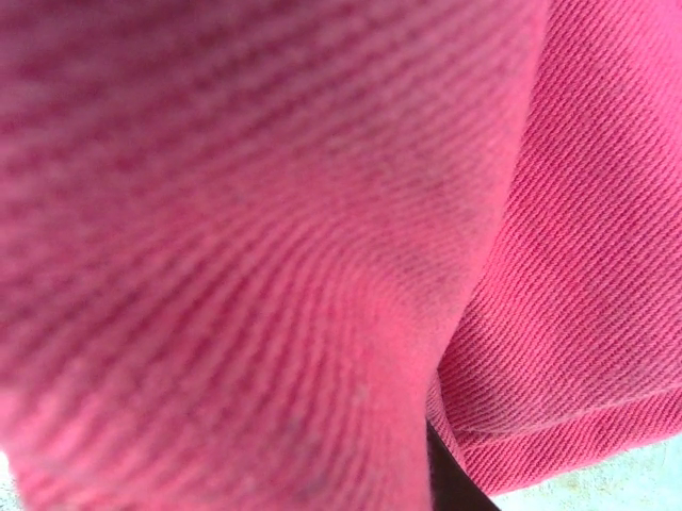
Depth estimate for the point at (309, 245), please. Answer in a sentence.
=> It's 0.059 metres away.
Which is closer to where the photo was taken from, the point at (636, 183) or the point at (317, 188)? Tell me briefly.
=> Should be the point at (317, 188).
Which is closest to the camera between the point at (642, 133) and the point at (558, 438)? Tell me briefly.
=> Closer: the point at (642, 133)
From this vantage point, how far off is the point at (570, 325)? Tell me briefly.
=> Looks like 0.105 metres.
